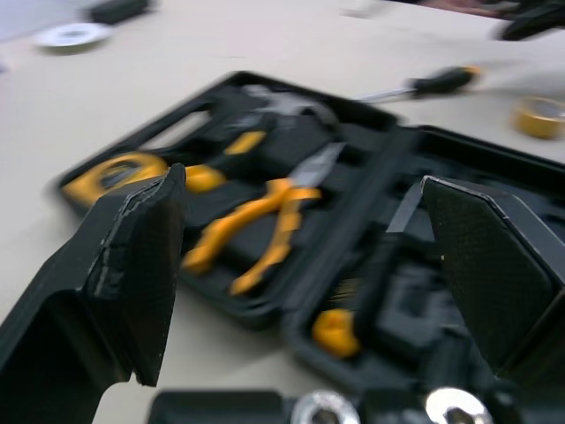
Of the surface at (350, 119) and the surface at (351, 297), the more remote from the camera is the surface at (350, 119).
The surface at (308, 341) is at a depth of 17.2cm.
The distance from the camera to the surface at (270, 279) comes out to 21.0cm.
